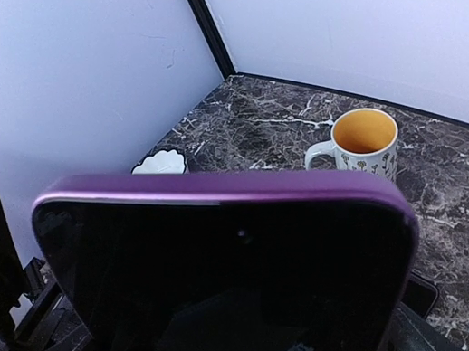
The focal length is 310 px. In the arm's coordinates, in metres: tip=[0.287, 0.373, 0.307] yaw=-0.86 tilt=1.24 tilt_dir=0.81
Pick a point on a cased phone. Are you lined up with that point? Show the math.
Cased phone: at (243, 343)
Going straight down, the gripper lands at: (254, 320)
Offset right in the picture ≈ 0.005 m, ignoring height (the point only appears left of the landing spot because of the viewpoint)
Offset up in the picture ≈ -0.014 m
Picture right, in the arm's axes = (cos(yaw), sin(yaw)) = (cos(-0.86), sin(-0.86)) = (0.652, -0.758)
Picture up, in the arm's axes = (-sin(yaw), cos(yaw)) = (0.758, 0.652)
Move = offset right × picture right + offset up × picture up = 0.005 × (0.652, -0.758) + (-0.014) × (0.758, 0.652) = (-0.007, -0.013) m
Goal = tip + move = (0.287, 0.373) + (-0.007, -0.013) = (0.280, 0.360) m
Distance to move = √((-0.007)² + (-0.013)²) = 0.015 m
Lined up (within 0.02 m)? 0.015 < 0.02, so yes
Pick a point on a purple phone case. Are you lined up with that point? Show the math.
Purple phone case: at (225, 186)
Going straight down, the gripper lands at: (254, 320)
Offset right in the picture ≈ 0.015 m, ignoring height (the point only appears left of the landing spot because of the viewpoint)
Offset up in the picture ≈ 0.003 m
Picture right, in the arm's axes = (cos(yaw), sin(yaw)) = (cos(-0.86), sin(-0.86)) = (0.652, -0.758)
Picture up, in the arm's axes = (-sin(yaw), cos(yaw)) = (0.758, 0.652)
Move = offset right × picture right + offset up × picture up = 0.015 × (0.652, -0.758) + 0.003 × (0.758, 0.652) = (0.012, -0.009) m
Goal = tip + move = (0.287, 0.373) + (0.012, -0.009) = (0.299, 0.364) m
Distance to move = √(0.012² + (-0.009)²) = 0.015 m
Lined up (within 0.02 m)? 0.015 < 0.02, so yes
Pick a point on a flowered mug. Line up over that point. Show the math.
Flowered mug: at (363, 140)
Going straight down, the gripper lands at: (254, 320)
Offset right in the picture ≈ 0.097 m
Offset up in the picture ≈ 0.291 m
Picture right, in the arm's axes = (cos(yaw), sin(yaw)) = (cos(-0.86), sin(-0.86)) = (0.652, -0.758)
Picture up, in the arm's axes = (-sin(yaw), cos(yaw)) = (0.758, 0.652)
Move = offset right × picture right + offset up × picture up = 0.097 × (0.652, -0.758) + 0.291 × (0.758, 0.652) = (0.284, 0.116) m
Goal = tip + move = (0.287, 0.373) + (0.284, 0.116) = (0.571, 0.489) m
Distance to move = √(0.284² + 0.116²) = 0.307 m
Lined up before moving (within 0.02 m)? 0.307 ≥ 0.02, so no
